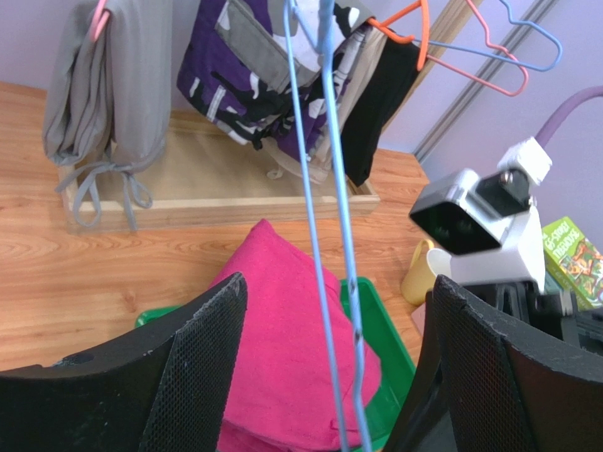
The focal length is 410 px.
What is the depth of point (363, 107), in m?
0.646
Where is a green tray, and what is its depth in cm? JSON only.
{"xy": [398, 369], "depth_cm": 64.0}
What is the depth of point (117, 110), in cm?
45.0
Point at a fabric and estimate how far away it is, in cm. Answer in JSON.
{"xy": [392, 80], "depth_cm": 60.0}
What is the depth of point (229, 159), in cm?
79.8
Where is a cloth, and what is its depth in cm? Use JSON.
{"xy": [119, 64], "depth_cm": 40.4}
